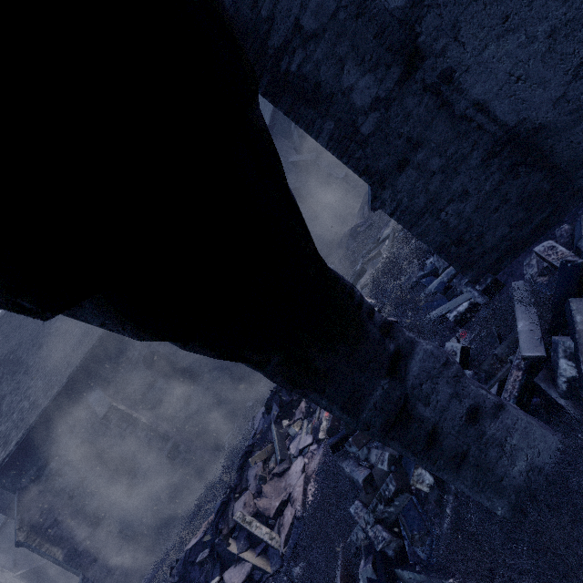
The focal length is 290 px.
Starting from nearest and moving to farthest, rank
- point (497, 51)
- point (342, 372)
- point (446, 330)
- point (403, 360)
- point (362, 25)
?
point (342, 372) → point (403, 360) → point (497, 51) → point (362, 25) → point (446, 330)

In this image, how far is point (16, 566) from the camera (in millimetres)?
17391

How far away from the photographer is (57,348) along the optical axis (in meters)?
13.1

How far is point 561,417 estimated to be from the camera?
2553mm

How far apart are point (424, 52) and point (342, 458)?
228 inches

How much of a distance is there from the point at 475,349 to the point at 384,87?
353cm

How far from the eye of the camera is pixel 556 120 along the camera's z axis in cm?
335

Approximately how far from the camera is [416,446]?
2172 mm

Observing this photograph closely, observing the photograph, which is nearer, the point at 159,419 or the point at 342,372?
the point at 342,372

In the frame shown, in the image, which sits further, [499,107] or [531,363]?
[499,107]

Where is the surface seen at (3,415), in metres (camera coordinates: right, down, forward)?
(-12.22, 5.27, 12.36)

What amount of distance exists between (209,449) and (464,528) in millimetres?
12672

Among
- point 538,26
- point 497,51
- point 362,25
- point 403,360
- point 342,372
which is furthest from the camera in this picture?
point 362,25

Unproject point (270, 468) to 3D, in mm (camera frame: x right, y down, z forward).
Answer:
(-490, 4055, 6672)

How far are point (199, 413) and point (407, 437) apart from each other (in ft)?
42.8

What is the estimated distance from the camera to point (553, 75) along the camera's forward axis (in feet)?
9.95

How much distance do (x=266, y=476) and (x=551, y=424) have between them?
222 inches

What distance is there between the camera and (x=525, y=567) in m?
2.07

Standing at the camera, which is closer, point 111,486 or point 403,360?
point 403,360

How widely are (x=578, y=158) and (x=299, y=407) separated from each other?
7054 millimetres

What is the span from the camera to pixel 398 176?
13.6ft

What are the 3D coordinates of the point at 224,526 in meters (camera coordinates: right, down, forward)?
(-1.43, 5.01, 6.22)

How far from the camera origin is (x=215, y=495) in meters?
9.54
